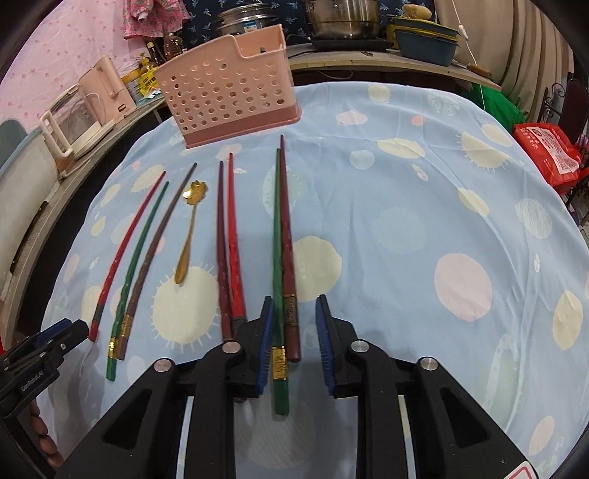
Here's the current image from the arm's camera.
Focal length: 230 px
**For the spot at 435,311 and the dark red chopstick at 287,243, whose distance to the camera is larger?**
The dark red chopstick at 287,243

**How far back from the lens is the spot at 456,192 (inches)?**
6.0 in

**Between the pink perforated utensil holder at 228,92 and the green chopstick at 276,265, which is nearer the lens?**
The green chopstick

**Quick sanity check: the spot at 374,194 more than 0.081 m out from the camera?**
Yes

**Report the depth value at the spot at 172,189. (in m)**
0.241 m

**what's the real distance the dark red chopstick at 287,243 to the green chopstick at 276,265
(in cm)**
1.9 cm

